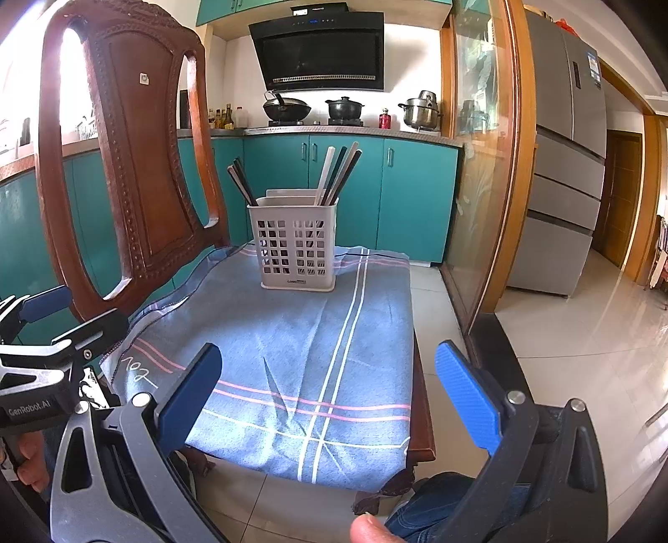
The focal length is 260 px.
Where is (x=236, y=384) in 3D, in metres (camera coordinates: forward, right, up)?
(0.264, -0.109, -0.130)

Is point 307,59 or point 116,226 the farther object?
point 307,59

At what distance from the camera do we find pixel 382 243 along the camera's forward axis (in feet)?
4.964

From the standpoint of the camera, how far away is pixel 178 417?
62 mm

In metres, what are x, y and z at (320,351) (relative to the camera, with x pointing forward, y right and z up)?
(0.315, -0.012, -0.101)

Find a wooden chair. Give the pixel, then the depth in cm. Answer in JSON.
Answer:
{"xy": [138, 167], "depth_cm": 28.8}

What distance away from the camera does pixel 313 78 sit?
1.488 metres

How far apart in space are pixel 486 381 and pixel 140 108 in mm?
508

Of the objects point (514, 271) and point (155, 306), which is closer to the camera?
point (155, 306)

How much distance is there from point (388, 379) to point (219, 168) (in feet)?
4.385

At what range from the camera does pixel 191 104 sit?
410 millimetres

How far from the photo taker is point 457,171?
1.263 meters

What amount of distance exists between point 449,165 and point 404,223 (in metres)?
0.436

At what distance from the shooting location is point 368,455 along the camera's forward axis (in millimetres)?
185

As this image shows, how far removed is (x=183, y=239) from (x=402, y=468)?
18.52 inches

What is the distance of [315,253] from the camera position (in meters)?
0.420

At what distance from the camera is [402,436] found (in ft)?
0.642

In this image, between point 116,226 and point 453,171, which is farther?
point 453,171
